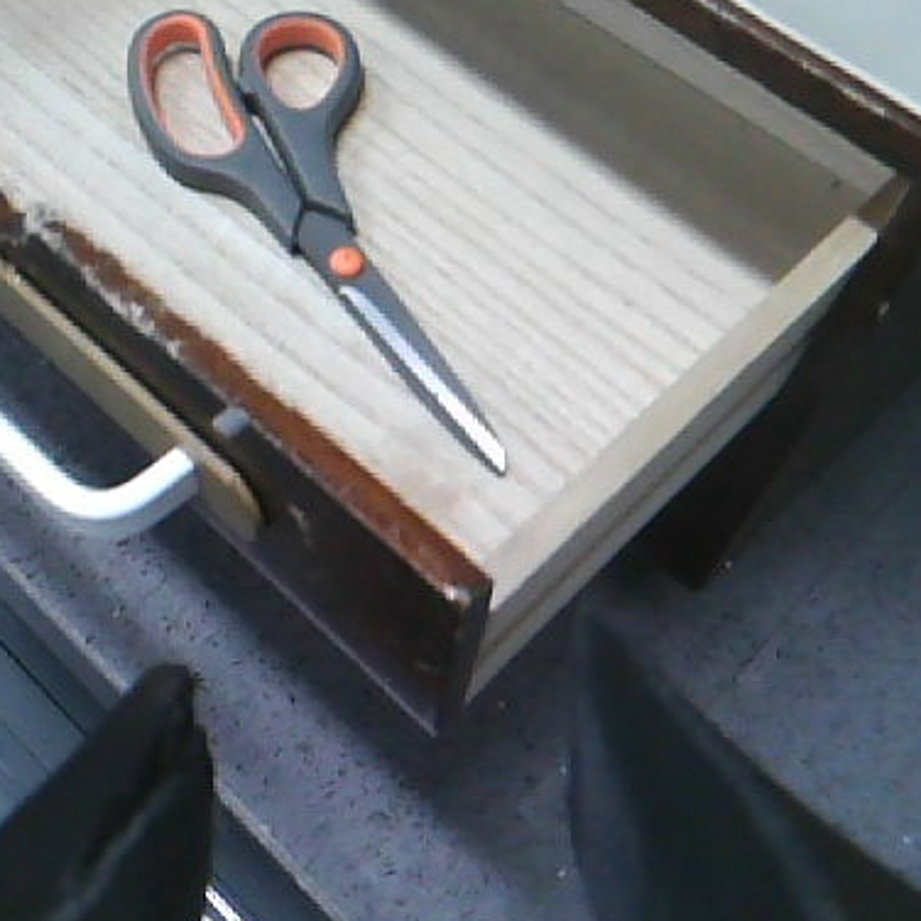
Suppose you drive the end effector forward by 50 cm. Would you still come up short of the drawer @ x=616, y=229? Return JSON. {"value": false}
The drawer @ x=616, y=229 on the left side of the tool? Return JSON. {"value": false}
